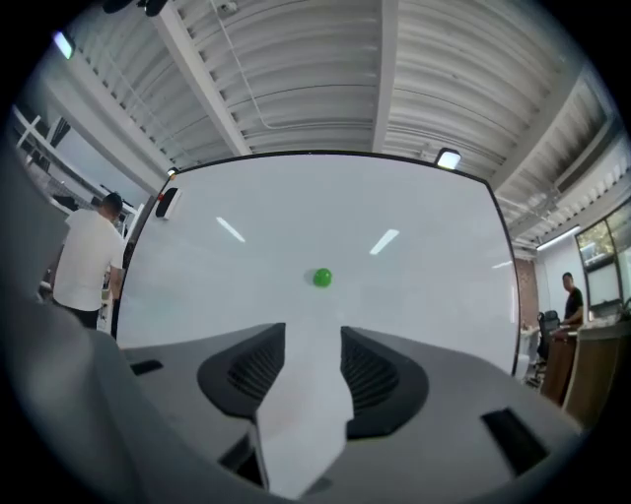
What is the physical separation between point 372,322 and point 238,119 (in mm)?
2071

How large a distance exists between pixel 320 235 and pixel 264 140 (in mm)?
1850

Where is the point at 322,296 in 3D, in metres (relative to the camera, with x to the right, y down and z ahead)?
(0.013, 0.078, 0.240)

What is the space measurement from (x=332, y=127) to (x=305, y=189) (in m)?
1.463

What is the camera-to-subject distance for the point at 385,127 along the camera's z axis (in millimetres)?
1000

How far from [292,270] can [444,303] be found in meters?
0.282

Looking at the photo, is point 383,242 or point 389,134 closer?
point 383,242

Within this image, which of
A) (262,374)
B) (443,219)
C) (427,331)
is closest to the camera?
(262,374)

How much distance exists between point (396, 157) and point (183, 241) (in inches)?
24.12

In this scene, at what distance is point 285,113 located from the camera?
45.69 inches

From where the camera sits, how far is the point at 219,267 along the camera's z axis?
0.280 meters

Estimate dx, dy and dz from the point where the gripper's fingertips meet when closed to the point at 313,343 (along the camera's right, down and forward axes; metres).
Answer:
(0.004, 0.096, 0.109)

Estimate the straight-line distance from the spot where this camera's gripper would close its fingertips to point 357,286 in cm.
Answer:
15.4

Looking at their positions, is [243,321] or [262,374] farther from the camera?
[243,321]

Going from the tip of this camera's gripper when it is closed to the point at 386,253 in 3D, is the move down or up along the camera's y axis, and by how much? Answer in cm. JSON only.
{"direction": "up", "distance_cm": 4.7}

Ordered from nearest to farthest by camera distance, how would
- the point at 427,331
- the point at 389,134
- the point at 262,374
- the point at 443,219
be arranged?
the point at 262,374 < the point at 427,331 < the point at 443,219 < the point at 389,134

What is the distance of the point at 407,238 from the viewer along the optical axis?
25.8cm

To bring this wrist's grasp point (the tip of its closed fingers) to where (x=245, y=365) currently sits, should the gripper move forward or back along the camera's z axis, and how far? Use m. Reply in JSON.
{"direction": "back", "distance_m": 0.056}

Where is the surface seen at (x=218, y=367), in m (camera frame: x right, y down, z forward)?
(-0.036, 0.044, 0.041)

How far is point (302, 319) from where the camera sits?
23.1cm

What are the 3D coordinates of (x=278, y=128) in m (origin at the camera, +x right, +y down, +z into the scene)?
(-0.393, -1.313, 1.320)

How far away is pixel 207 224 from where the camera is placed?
0.324m

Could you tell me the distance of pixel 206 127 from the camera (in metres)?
1.243

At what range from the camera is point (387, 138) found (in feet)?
4.062

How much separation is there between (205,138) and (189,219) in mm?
1999

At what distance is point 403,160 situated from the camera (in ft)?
1.085

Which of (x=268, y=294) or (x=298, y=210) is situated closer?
(x=268, y=294)
